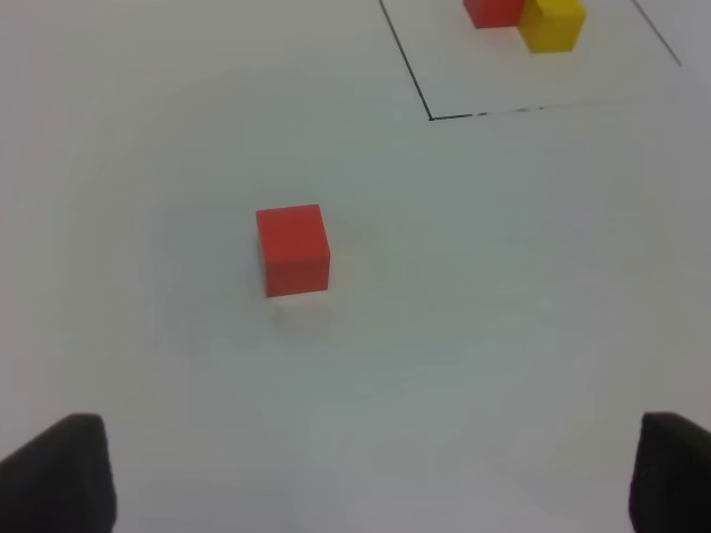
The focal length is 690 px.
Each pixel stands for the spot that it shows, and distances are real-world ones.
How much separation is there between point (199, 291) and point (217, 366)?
0.178 ft

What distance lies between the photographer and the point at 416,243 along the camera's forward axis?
1.527ft

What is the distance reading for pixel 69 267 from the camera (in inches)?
17.23

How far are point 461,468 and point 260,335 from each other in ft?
0.458

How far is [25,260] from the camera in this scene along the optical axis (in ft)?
1.438

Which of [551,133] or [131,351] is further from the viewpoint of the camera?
[551,133]

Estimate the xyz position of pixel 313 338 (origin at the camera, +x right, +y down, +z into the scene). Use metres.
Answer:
(-0.025, 0.044, 0.419)

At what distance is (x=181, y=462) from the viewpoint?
14.57 inches

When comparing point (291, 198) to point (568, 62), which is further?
point (568, 62)

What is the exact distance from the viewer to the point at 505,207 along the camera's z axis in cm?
48.8

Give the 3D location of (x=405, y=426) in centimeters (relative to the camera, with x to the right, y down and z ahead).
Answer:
(2.8, 9.0, 38.9)

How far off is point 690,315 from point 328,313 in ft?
0.758

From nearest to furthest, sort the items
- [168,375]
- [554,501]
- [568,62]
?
[554,501]
[168,375]
[568,62]

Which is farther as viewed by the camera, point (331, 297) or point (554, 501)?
point (331, 297)

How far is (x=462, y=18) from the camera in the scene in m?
0.612

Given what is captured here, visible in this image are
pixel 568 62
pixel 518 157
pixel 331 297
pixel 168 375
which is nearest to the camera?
pixel 168 375

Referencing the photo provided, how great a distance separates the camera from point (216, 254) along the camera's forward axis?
0.450m

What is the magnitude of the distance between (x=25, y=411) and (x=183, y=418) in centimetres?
8.6

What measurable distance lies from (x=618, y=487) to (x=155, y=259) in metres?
0.306

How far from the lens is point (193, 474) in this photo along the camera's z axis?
0.367m

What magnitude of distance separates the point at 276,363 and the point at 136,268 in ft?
0.373

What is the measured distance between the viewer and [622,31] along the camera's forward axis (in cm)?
61.6

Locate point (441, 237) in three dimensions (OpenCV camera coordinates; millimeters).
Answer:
(59, -20, 469)
